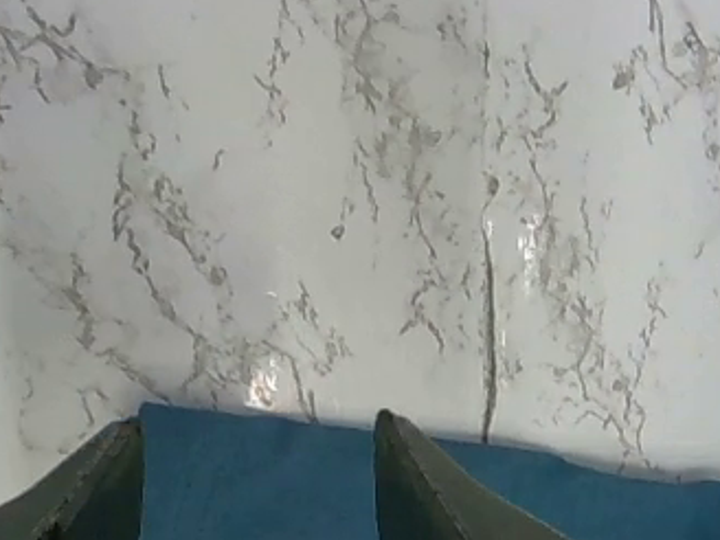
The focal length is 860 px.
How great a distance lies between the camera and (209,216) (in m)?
0.17

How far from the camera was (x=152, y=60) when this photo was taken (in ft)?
0.54

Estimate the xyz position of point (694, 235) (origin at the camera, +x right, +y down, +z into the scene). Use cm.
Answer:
(8.0, -0.8, 21.7)

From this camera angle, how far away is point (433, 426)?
0.655ft

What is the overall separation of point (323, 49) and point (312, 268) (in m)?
0.04

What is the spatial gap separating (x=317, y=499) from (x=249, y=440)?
22 mm

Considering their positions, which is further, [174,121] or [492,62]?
[492,62]

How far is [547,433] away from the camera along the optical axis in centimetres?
21.1

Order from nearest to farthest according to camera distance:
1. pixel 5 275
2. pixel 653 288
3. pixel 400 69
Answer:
1. pixel 5 275
2. pixel 400 69
3. pixel 653 288

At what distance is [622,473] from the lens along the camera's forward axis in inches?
8.74

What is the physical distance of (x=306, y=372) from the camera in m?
0.18

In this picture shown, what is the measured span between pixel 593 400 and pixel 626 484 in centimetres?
2.5

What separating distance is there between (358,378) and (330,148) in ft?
0.17

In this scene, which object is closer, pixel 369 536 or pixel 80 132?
pixel 80 132

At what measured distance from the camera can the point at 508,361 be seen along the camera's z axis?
0.668ft

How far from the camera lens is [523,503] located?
21.0 centimetres

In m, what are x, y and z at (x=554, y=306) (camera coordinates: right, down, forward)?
(0.044, 0.009, 0.206)

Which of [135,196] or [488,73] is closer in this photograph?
[135,196]

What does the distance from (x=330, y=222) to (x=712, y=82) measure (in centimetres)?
9.7

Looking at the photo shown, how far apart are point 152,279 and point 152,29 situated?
48 millimetres

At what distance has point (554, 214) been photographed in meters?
0.20

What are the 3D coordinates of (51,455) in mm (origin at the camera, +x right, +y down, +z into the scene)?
(-63, 38, 168)

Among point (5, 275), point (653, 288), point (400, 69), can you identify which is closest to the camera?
point (5, 275)
